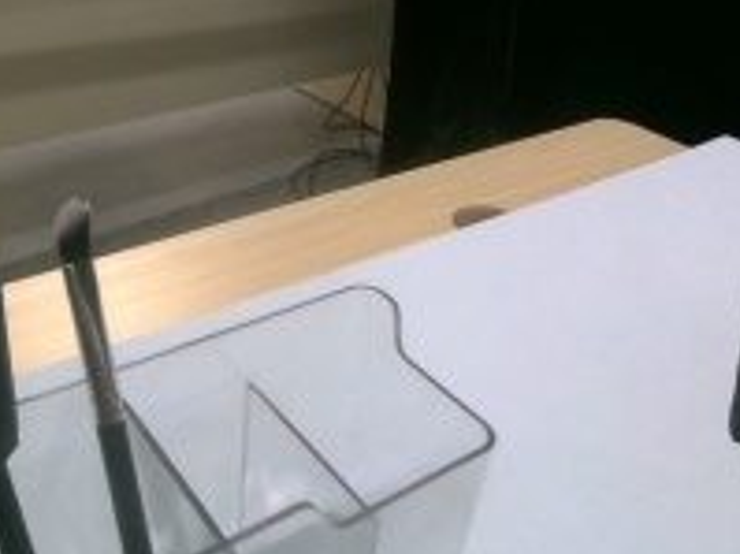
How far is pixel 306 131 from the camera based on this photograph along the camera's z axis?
7.348 feet

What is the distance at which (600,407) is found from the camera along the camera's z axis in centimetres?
37.0

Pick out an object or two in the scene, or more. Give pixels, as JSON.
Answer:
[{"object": "holder", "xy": [325, 485]}]

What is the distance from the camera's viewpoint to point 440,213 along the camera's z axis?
54.8cm

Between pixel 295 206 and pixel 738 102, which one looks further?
pixel 738 102

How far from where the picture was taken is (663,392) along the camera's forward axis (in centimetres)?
38.4

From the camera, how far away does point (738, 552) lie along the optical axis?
0.311 m

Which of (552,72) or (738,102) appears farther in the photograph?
(552,72)

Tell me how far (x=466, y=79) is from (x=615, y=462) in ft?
4.321

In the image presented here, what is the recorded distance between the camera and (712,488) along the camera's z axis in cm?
33.7

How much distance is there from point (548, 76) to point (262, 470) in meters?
1.377

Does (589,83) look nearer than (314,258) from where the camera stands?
No

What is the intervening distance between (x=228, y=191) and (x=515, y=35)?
0.765 metres

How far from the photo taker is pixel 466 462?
21.2cm

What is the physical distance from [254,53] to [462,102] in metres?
0.477

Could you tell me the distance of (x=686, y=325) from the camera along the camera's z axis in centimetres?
43.3

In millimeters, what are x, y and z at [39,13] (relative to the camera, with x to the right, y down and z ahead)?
(-586, -467, 1360)

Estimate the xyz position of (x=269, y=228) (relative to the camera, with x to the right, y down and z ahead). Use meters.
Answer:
(-0.064, -0.031, 0.504)
